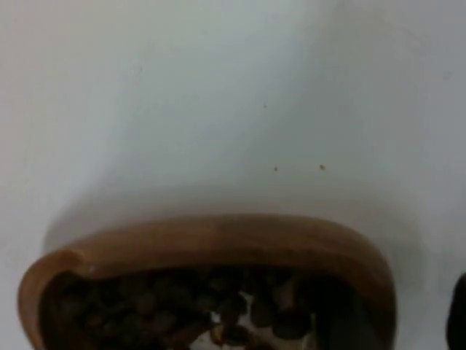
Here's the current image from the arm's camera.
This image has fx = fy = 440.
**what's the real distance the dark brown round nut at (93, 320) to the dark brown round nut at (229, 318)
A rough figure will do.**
~4 cm

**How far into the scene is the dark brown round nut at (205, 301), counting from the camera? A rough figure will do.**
~12 cm

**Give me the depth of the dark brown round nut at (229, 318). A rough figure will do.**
~12 cm

